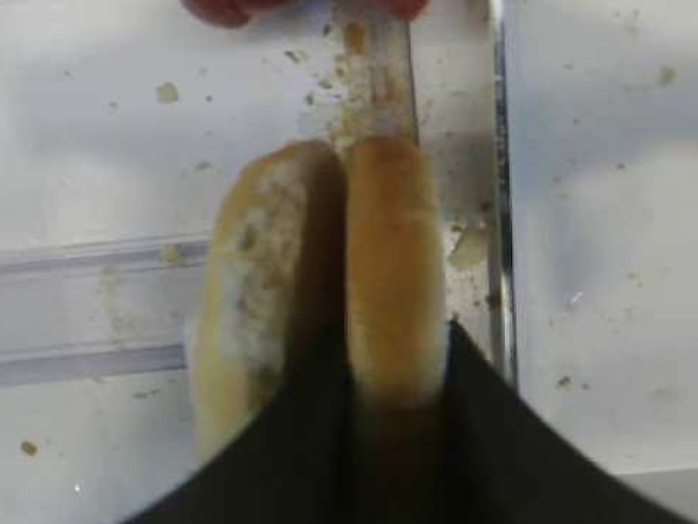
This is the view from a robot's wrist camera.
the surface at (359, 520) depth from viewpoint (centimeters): 10.6
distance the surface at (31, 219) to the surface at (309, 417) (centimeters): 13.4
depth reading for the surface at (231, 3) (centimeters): 13.6
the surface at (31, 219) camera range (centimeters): 19.2
